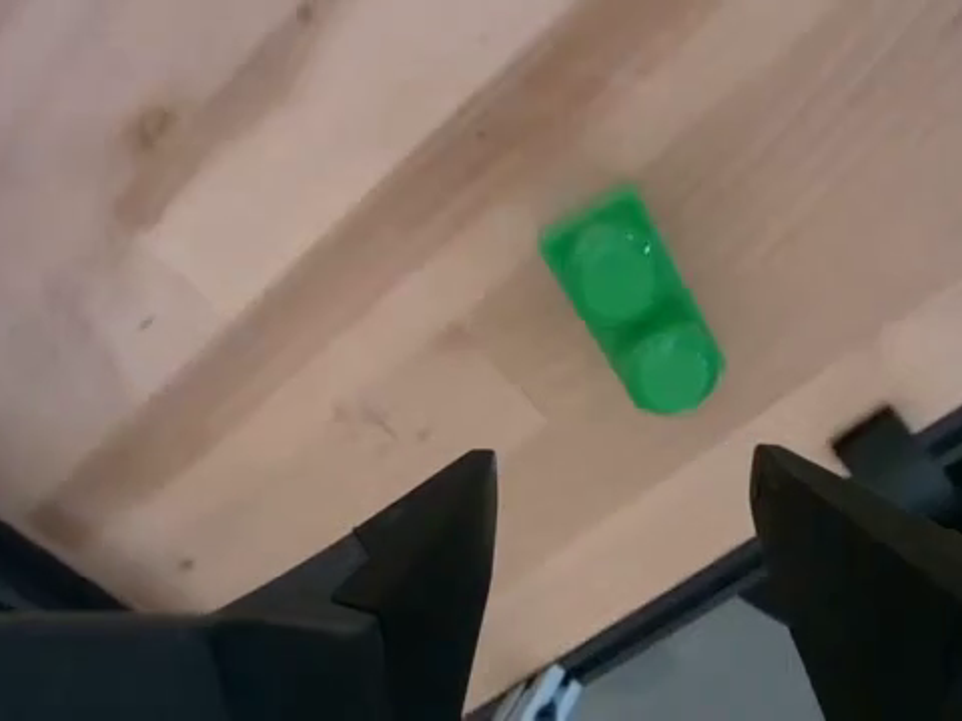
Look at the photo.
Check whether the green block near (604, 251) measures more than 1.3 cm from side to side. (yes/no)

yes

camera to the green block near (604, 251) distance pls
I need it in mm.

170 mm

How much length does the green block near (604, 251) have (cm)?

6.9 cm

